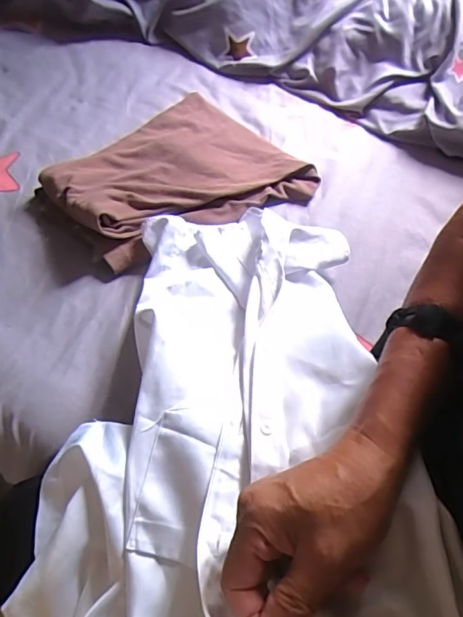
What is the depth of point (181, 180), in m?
0.630
